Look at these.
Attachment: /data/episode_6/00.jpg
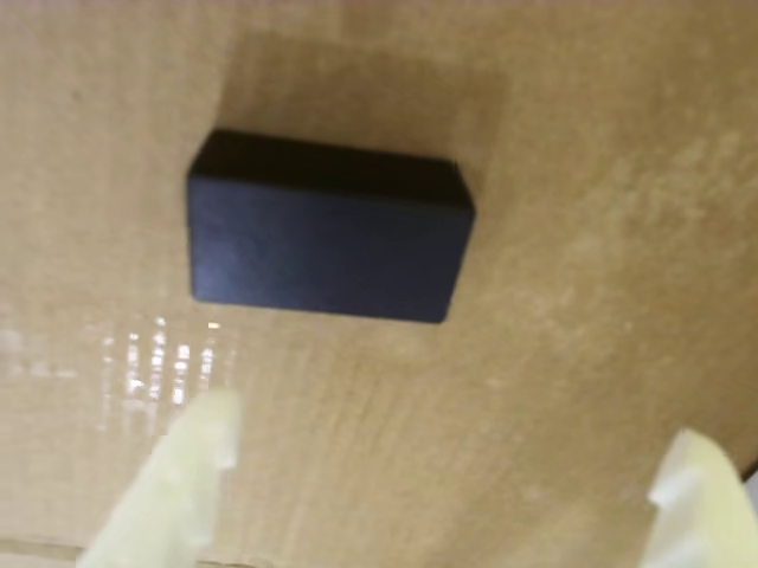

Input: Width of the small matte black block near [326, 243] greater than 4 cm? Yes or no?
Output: No.
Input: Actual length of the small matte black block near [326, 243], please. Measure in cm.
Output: 3.4
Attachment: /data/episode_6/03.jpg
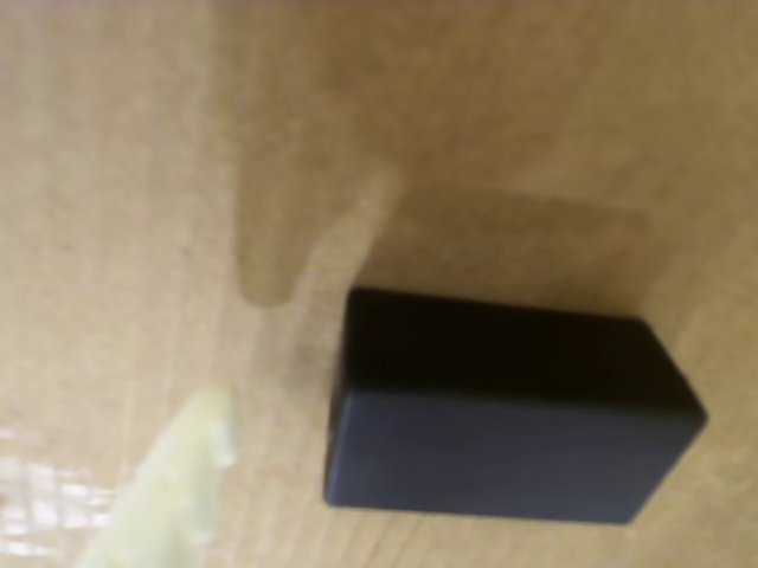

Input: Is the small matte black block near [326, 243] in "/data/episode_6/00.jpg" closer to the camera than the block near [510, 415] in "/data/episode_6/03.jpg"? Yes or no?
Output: No.
